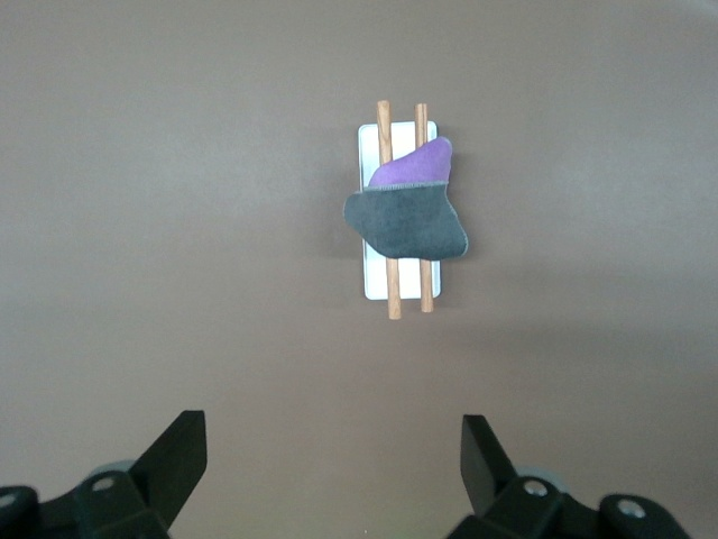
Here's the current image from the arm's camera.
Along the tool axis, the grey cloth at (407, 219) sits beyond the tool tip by 32 cm.
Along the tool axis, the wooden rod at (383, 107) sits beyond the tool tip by 32 cm.
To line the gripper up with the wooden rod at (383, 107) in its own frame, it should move 3 cm right and 21 cm up.
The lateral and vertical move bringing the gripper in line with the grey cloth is 6 cm right and 9 cm up.
